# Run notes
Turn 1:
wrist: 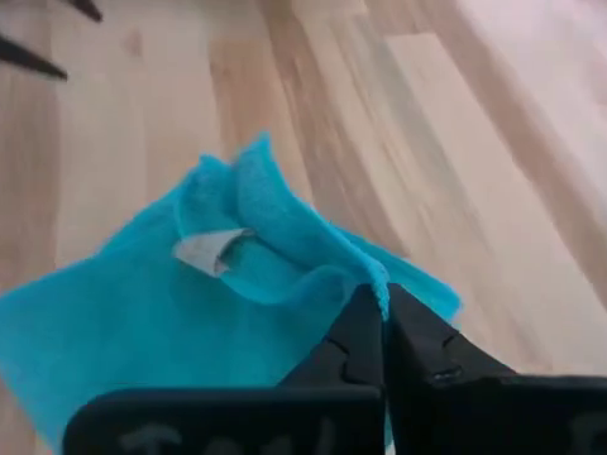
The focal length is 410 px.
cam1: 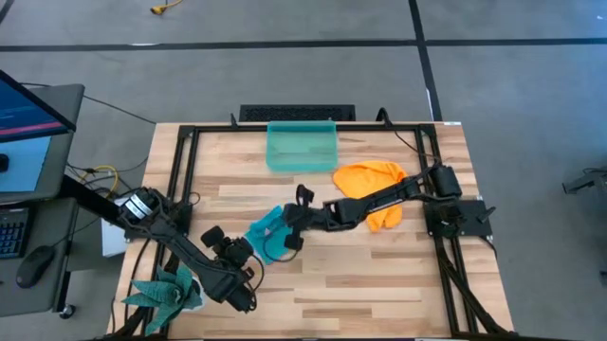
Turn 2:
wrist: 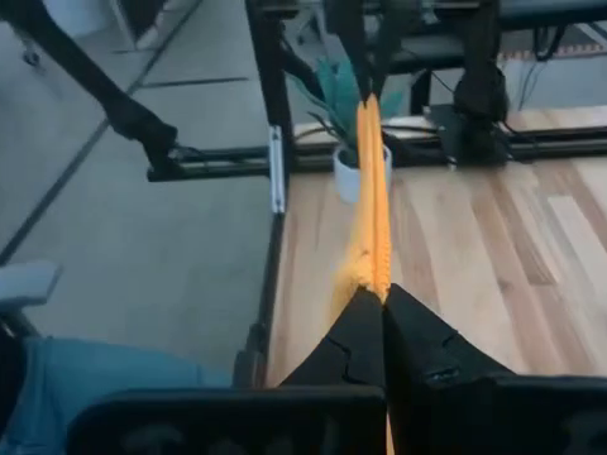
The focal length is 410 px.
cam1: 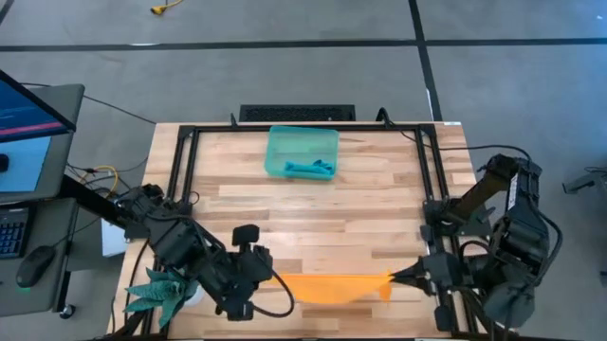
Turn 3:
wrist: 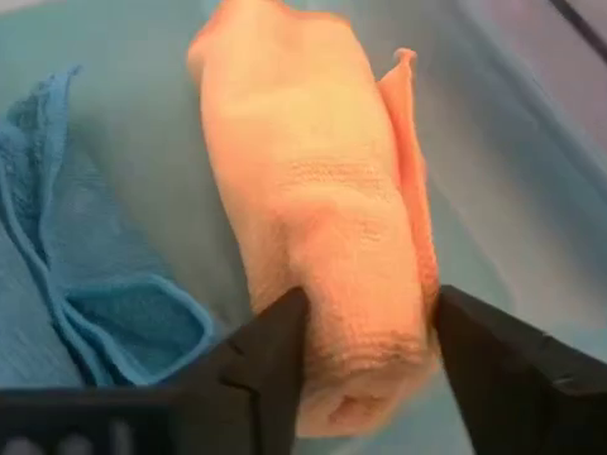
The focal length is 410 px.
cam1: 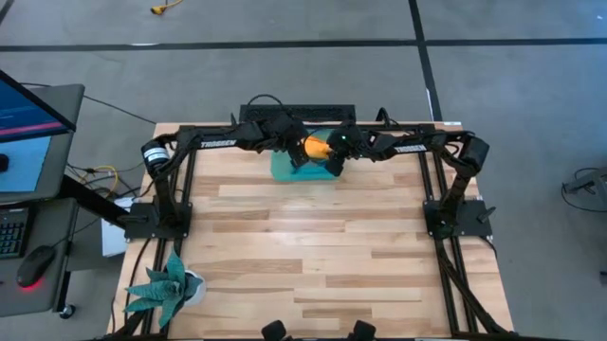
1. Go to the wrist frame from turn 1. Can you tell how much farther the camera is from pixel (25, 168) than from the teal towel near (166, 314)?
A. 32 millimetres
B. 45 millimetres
B. 45 millimetres
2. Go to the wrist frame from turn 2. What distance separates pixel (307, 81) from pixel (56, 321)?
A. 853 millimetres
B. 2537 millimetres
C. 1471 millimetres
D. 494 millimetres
C. 1471 millimetres
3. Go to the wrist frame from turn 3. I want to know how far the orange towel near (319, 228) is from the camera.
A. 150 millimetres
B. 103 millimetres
B. 103 millimetres
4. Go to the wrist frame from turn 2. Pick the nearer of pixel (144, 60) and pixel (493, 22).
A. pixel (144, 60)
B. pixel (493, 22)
B. pixel (493, 22)
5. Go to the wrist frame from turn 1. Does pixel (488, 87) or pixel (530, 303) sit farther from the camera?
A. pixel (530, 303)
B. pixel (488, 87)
B. pixel (488, 87)
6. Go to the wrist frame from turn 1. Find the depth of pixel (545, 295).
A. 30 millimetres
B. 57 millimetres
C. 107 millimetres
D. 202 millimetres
D. 202 millimetres
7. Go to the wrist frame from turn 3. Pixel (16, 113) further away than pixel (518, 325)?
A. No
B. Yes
B. Yes
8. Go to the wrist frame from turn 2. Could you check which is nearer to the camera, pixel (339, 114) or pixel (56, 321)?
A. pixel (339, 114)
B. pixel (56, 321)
A. pixel (339, 114)
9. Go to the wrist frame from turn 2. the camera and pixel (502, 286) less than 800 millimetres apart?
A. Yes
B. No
A. Yes
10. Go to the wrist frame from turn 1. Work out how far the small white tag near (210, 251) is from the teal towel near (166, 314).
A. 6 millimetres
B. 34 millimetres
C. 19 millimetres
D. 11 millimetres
B. 34 millimetres
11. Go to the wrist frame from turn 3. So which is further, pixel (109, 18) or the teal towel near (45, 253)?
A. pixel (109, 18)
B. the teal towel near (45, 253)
A. pixel (109, 18)
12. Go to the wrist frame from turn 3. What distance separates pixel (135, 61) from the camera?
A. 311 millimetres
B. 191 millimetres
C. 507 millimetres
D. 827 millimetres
B. 191 millimetres
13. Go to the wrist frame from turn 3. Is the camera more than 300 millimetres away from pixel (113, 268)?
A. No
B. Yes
A. No
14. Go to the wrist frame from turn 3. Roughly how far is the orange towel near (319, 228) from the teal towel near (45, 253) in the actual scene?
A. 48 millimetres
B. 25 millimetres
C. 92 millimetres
C. 92 millimetres
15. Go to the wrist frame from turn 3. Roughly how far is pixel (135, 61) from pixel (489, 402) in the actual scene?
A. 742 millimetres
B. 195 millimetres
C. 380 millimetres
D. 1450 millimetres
B. 195 millimetres
